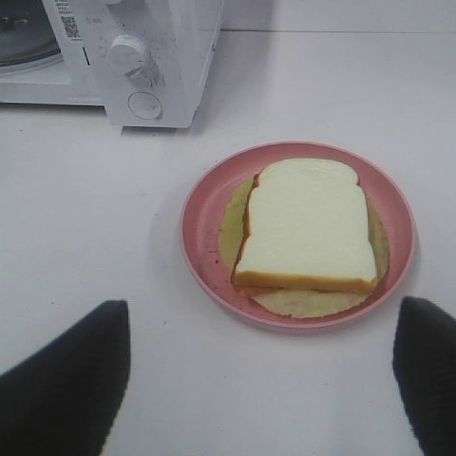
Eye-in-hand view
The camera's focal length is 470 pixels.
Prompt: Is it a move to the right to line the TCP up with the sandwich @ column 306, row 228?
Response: Yes

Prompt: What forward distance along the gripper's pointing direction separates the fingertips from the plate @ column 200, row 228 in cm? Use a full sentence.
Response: Counting only the direction the gripper points, the plate @ column 200, row 228 is ahead of the jaw tips by 31.3 centimetres.

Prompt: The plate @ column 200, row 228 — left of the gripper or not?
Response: Yes

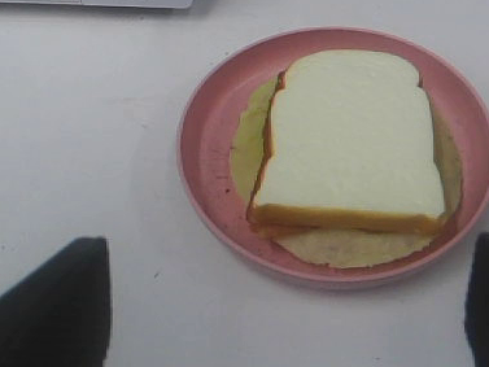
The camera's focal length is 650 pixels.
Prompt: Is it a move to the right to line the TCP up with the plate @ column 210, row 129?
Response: No

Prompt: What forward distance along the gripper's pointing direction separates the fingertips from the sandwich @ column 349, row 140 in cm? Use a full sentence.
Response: Counting only the direction the gripper points, the sandwich @ column 349, row 140 is ahead of the jaw tips by 26.3 centimetres.

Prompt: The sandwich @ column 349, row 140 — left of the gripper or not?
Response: No

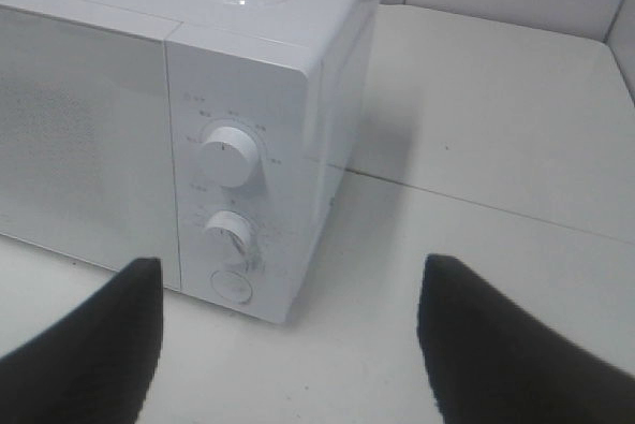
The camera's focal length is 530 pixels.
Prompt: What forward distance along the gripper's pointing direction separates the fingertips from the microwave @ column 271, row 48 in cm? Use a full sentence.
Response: Counting only the direction the gripper points, the microwave @ column 271, row 48 is ahead of the jaw tips by 23.1 centimetres.

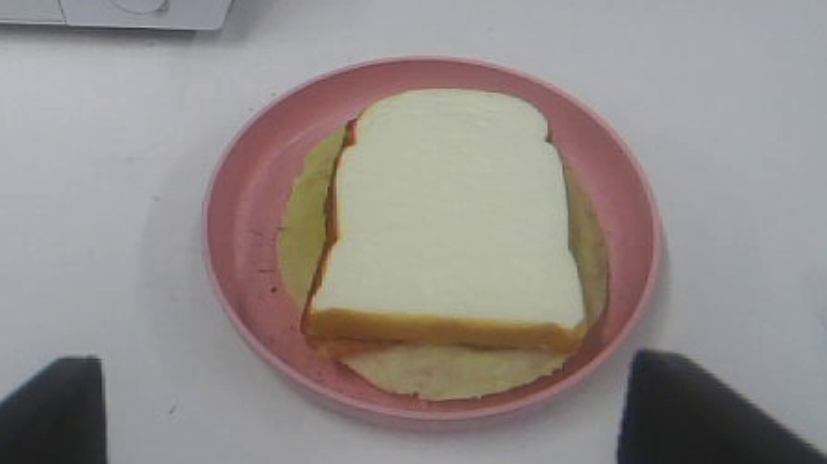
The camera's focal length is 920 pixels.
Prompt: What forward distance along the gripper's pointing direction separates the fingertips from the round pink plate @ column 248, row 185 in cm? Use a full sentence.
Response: Counting only the direction the gripper points, the round pink plate @ column 248, row 185 is ahead of the jaw tips by 32.9 centimetres.

